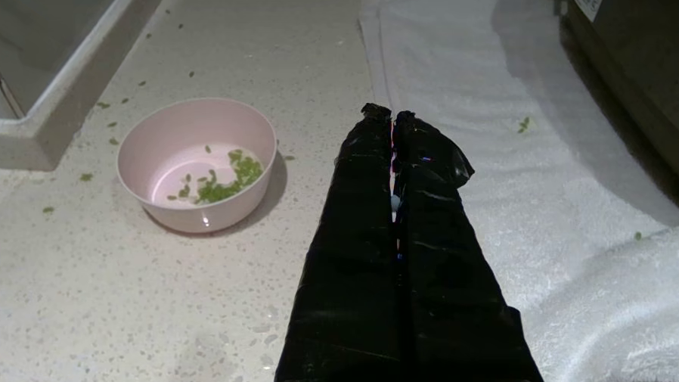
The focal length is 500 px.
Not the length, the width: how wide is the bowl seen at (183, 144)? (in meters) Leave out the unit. 0.116
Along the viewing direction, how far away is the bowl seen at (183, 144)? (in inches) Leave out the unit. 16.6
